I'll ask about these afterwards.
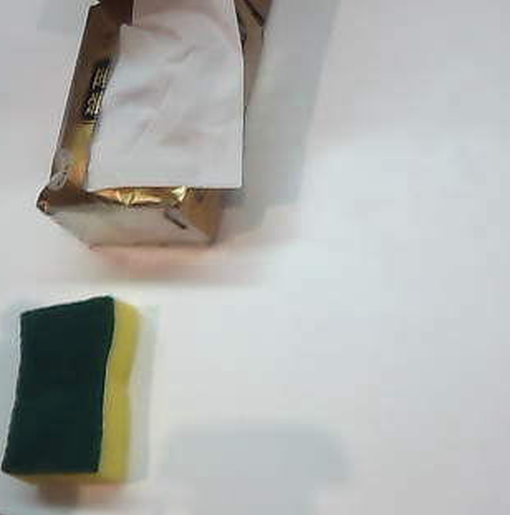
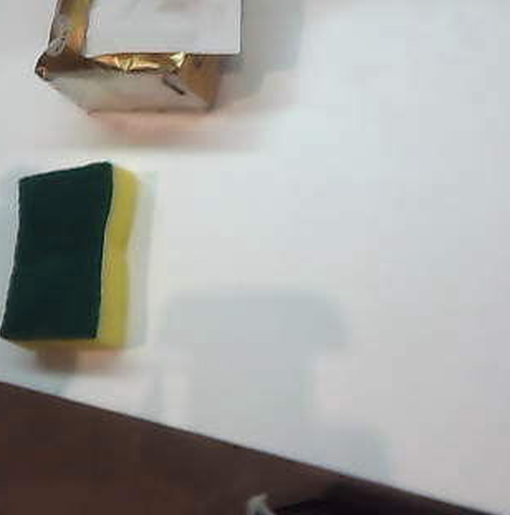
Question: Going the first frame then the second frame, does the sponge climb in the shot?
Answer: yes

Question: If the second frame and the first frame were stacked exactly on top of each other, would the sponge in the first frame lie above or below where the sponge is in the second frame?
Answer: below

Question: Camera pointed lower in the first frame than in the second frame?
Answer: no

